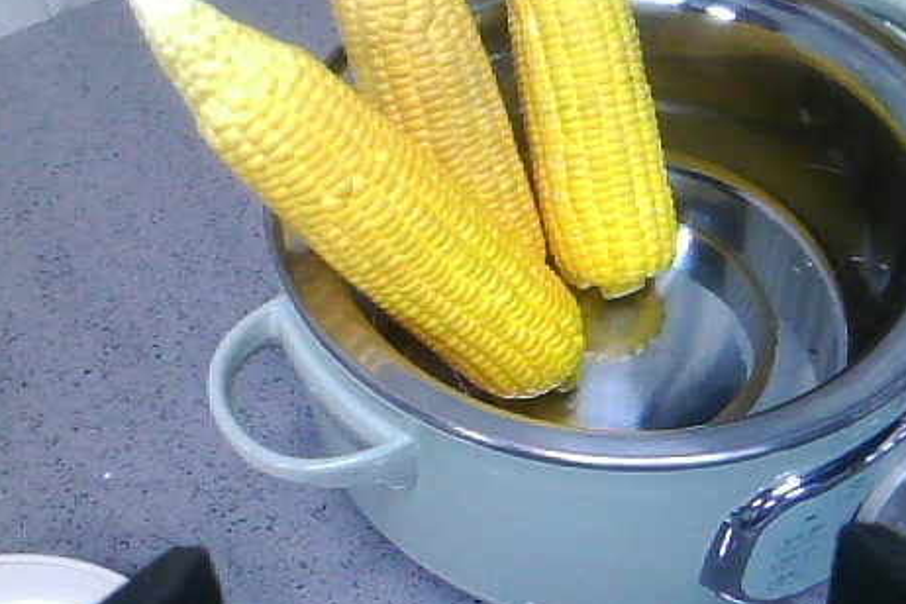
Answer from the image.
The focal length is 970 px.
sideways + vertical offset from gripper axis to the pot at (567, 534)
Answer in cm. Move 1.5 centimetres to the right and 8.4 centimetres down.
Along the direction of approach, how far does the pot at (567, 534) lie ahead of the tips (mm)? About 145 millimetres.
